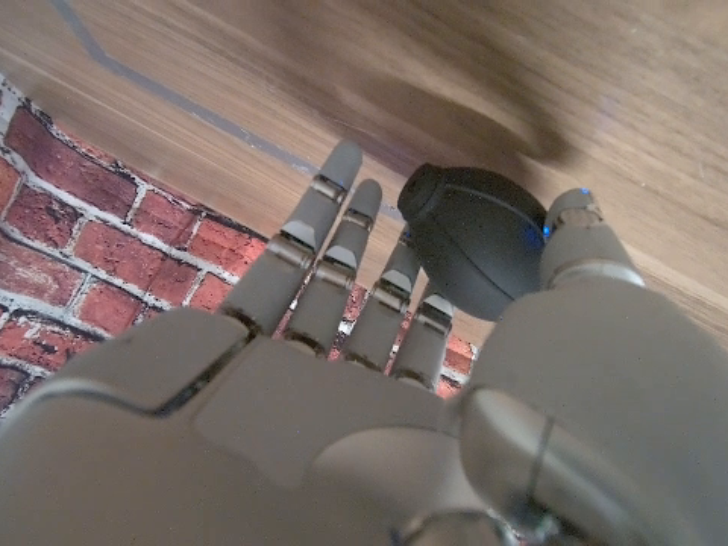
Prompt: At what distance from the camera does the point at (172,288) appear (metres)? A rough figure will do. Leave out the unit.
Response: 0.50

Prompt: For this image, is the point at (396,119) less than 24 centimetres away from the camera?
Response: yep

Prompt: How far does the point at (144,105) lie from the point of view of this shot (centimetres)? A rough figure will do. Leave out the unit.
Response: 29

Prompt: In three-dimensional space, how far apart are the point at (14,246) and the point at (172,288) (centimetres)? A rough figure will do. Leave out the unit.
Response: 19

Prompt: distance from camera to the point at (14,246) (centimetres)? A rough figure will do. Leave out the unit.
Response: 46

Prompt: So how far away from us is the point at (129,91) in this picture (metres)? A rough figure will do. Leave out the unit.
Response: 0.28

